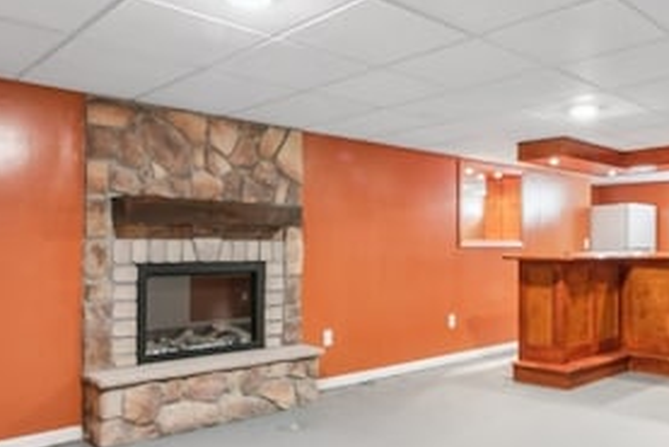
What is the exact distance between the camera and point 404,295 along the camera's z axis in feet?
19.7

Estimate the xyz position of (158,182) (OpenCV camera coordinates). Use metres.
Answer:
(-1.17, -0.27, 4.48)

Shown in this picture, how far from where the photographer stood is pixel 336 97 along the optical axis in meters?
4.13

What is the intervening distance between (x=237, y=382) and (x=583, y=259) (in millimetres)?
3048

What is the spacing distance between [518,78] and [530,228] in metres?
4.03

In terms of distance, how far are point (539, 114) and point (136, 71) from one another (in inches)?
109

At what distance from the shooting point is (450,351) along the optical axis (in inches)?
252

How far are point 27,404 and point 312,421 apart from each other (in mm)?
1742

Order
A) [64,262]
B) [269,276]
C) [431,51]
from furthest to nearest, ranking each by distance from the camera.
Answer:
[269,276], [64,262], [431,51]

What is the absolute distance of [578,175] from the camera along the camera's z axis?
812 cm

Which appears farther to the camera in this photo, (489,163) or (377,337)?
(489,163)

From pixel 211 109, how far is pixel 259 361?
5.93 feet

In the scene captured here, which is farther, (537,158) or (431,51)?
(537,158)

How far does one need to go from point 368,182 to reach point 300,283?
1.19 m

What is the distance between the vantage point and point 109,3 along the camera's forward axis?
8.93 ft

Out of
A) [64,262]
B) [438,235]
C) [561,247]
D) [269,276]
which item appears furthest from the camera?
[561,247]

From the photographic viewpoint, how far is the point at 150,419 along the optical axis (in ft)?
13.2

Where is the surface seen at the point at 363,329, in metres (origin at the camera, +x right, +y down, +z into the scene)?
(0.30, 0.98, 5.66)

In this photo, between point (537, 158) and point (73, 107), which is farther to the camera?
point (537, 158)

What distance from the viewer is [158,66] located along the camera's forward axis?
357 centimetres

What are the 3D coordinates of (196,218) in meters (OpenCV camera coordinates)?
(-0.91, -0.02, 4.44)

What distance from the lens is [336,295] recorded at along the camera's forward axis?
548 cm

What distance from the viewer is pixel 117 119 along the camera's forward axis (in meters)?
4.32
